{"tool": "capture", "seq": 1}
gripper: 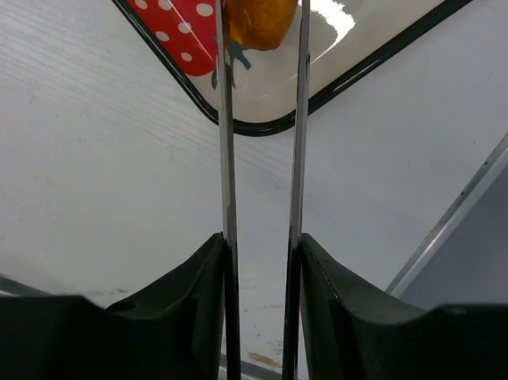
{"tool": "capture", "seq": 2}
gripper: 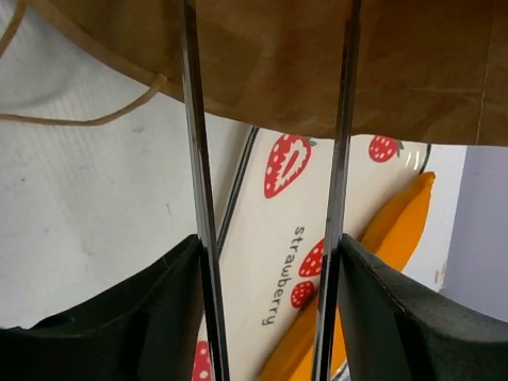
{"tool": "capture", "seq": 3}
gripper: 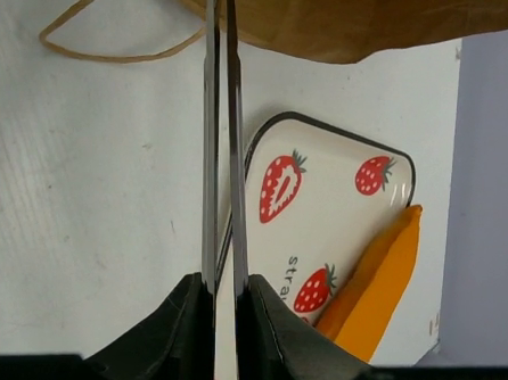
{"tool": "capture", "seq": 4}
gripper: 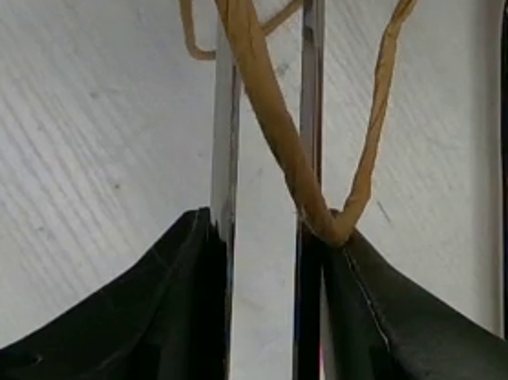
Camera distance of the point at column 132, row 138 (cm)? 24.5
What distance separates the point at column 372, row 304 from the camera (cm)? 9.8
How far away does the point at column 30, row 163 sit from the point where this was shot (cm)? 24.4
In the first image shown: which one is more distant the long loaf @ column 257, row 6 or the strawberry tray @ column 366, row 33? strawberry tray
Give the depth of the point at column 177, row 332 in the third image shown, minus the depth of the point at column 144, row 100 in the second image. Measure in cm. -15.3
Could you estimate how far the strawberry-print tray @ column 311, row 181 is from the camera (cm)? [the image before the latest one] 41.2
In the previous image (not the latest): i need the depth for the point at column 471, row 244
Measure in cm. 65.7
